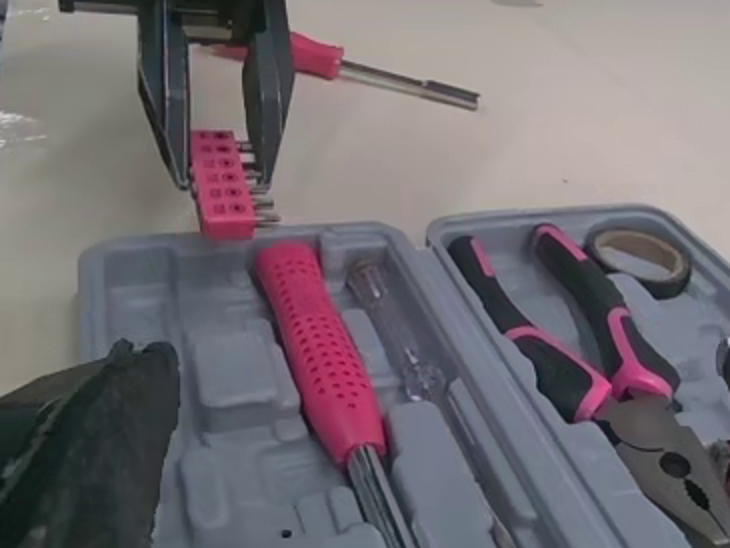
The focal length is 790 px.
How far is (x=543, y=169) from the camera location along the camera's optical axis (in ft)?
1.359

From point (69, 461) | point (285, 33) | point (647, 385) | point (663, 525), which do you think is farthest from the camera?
point (285, 33)

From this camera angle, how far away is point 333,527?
0.206 m

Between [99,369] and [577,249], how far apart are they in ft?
0.826

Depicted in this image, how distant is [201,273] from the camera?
0.948 feet

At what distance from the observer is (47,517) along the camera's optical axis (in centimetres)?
6.2

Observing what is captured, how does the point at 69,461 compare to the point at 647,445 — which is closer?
the point at 69,461

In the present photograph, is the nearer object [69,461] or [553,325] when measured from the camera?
[69,461]

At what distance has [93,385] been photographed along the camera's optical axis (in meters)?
0.077

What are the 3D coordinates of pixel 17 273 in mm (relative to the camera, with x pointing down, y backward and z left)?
(0, -297, 127)

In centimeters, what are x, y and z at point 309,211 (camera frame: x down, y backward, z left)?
(-2.8, -35.1, 2.4)

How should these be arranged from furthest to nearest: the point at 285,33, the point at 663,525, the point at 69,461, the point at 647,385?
the point at 285,33 > the point at 647,385 > the point at 663,525 > the point at 69,461

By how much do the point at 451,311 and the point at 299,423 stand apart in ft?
0.232

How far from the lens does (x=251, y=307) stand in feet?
0.916

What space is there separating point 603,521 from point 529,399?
0.047 metres

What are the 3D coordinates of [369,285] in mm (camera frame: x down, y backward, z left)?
(4, -291, -2)

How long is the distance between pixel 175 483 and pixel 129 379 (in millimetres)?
138

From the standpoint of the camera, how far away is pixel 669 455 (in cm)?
23.0

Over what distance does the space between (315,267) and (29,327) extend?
0.099m

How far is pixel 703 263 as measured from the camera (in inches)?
12.58

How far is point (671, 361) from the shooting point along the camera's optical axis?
271 millimetres

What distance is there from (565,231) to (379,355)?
113 mm
